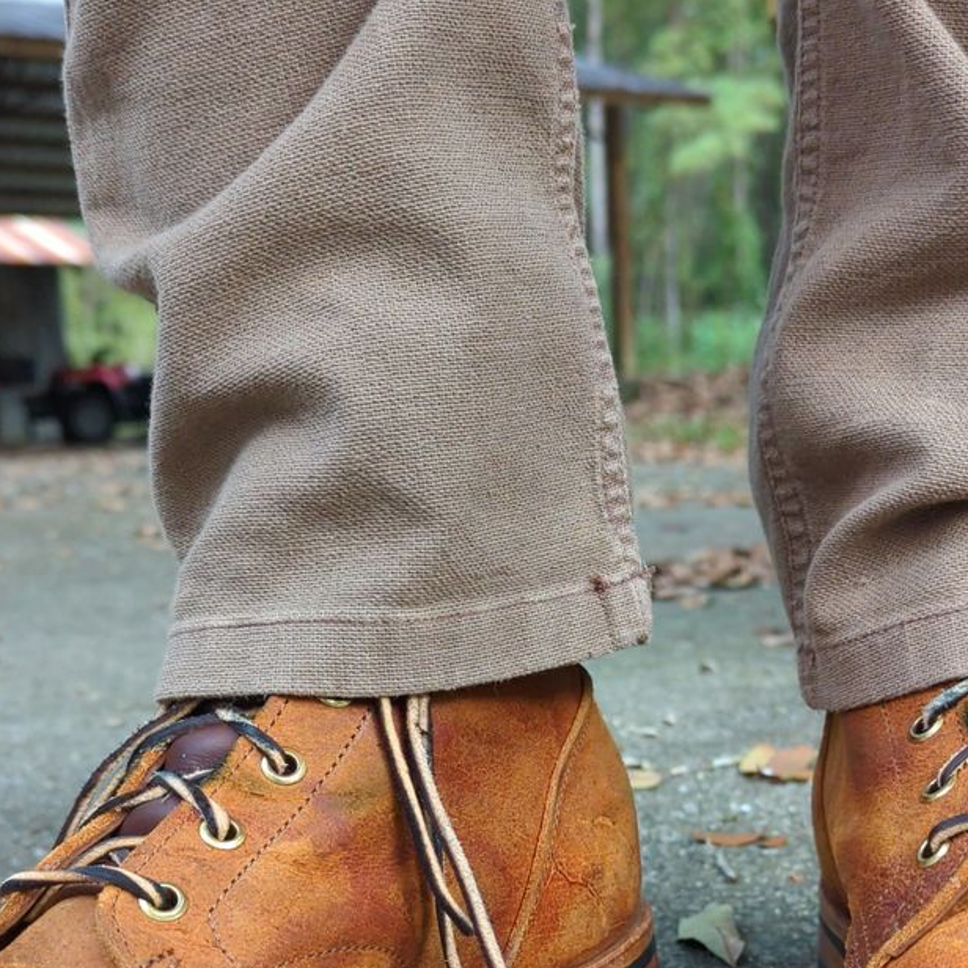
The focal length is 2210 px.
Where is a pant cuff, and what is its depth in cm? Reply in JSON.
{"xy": [403, 648], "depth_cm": 55.5}
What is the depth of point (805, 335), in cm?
59.8
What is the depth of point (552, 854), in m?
0.593
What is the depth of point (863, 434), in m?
0.579
